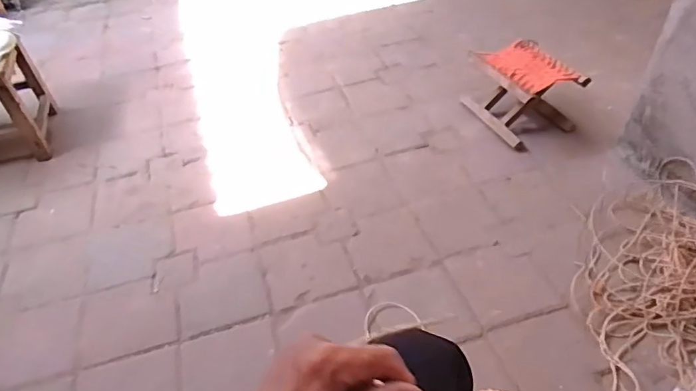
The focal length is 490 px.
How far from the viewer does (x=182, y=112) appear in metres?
1.704

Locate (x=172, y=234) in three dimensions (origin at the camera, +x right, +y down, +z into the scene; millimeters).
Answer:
(-459, 102, 1287)

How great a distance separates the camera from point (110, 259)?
4.173ft

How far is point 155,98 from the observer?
5.878ft

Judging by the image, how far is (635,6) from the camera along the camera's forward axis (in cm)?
214.3

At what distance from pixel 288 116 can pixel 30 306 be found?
90.8 centimetres

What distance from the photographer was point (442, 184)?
4.509 feet

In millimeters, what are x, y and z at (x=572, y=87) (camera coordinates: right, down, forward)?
(782, -377, 1712)

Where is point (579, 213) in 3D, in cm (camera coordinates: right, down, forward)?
(59.8, 4.5, 126.7)

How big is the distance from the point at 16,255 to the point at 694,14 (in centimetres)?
173.9

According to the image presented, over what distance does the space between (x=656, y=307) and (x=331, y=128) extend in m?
1.004

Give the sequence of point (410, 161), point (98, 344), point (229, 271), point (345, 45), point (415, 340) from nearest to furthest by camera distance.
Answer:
point (415, 340)
point (98, 344)
point (229, 271)
point (410, 161)
point (345, 45)

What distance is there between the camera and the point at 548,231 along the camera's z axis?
1.226 m

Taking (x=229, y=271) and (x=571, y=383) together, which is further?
(x=229, y=271)

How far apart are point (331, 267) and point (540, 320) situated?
18.92 inches

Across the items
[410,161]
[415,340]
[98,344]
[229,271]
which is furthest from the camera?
[410,161]

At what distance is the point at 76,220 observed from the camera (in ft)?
4.528

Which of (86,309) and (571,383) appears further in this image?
(86,309)

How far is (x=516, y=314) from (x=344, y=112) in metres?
0.888

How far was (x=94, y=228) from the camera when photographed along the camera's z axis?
134.0 centimetres

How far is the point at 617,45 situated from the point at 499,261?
1217mm

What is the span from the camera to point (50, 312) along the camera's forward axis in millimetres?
1179

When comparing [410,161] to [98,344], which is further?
[410,161]
